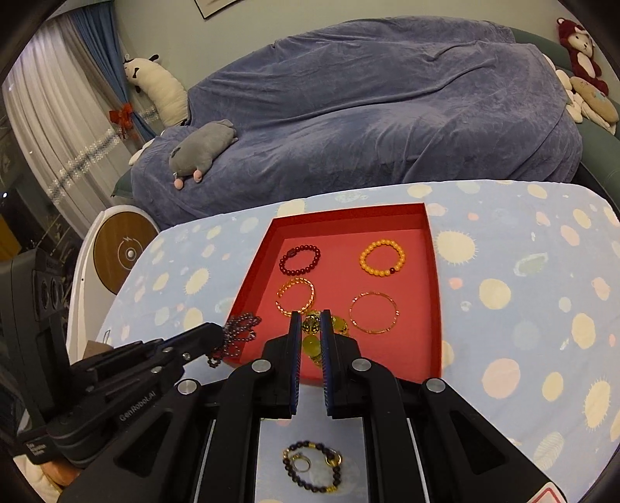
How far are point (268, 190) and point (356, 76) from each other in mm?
716

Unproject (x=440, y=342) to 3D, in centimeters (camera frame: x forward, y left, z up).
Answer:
(18.6, -11.6, -7.4)

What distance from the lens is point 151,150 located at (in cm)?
107.0

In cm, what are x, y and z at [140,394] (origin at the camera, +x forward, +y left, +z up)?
(7.6, 7.7, -6.1)

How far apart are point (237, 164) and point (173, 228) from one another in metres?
0.446

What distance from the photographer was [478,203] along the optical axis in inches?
12.97

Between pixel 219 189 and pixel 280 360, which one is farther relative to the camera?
pixel 219 189

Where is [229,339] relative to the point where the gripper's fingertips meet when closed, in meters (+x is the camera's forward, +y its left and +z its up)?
(0.043, 0.065, -0.026)

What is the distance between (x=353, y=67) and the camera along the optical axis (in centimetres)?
87.2

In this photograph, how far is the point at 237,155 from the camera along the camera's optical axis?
0.988 metres

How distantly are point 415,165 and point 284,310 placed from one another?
699 millimetres

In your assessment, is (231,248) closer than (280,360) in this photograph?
No

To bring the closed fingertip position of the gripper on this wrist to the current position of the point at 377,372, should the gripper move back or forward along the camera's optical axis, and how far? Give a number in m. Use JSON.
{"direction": "back", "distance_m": 0.060}

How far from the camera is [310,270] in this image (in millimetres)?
356

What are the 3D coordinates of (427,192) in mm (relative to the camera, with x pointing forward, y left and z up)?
(384, -207, 121)

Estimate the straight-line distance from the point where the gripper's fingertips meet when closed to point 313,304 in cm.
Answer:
18.8

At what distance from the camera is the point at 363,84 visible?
901 millimetres

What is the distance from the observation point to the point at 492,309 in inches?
8.71

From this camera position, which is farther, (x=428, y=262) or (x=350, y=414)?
(x=428, y=262)

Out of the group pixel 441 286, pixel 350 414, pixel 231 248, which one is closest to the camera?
pixel 350 414

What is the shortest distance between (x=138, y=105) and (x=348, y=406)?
225.1 cm

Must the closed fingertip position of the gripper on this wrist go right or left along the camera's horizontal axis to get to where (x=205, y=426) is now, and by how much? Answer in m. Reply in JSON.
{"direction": "left", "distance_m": 0.034}

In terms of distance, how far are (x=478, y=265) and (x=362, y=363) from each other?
28.1cm

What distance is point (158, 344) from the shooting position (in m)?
0.143

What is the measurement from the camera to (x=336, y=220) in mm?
365

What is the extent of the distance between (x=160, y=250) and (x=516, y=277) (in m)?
0.780

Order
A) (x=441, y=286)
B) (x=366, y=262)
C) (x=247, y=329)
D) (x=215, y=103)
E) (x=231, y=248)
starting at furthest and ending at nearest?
(x=215, y=103) > (x=231, y=248) > (x=366, y=262) > (x=441, y=286) > (x=247, y=329)
